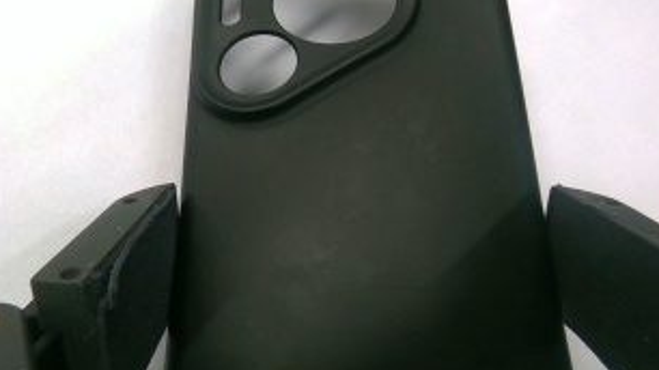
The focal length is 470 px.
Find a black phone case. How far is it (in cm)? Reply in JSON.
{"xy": [367, 343], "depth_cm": 8.4}
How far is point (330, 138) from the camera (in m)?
0.097
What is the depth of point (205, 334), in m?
0.086
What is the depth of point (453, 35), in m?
0.102
